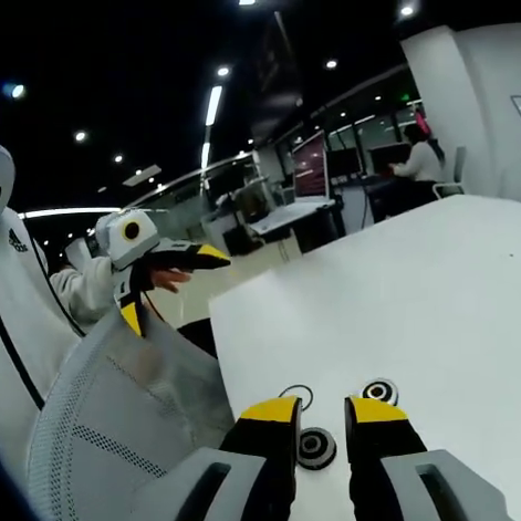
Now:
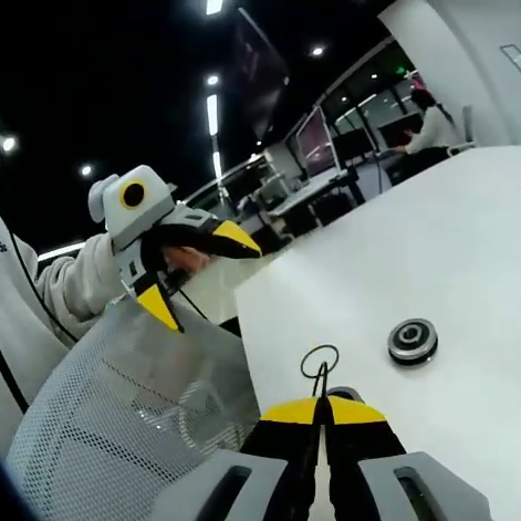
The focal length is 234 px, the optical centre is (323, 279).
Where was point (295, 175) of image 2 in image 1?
[278, 180]
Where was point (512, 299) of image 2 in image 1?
[466, 369]
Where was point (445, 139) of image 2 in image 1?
[430, 174]
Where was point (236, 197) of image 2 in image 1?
[216, 192]
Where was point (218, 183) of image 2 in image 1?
[201, 173]
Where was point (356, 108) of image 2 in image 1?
[352, 126]
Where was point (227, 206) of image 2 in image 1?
[205, 198]
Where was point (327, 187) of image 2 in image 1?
[313, 214]
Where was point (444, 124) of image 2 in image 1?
[431, 160]
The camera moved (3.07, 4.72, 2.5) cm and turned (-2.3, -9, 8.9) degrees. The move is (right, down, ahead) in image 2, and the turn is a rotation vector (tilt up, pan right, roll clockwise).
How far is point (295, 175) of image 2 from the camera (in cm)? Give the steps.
Match in image 1: (278, 180)
Lens distortion: too large to triangulate
Estimated depth ≈ 492.1 cm
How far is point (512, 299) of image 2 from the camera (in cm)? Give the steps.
Match in image 1: (466, 369)
Lens distortion: too large to triangulate
Estimated depth ≈ 16.7 cm
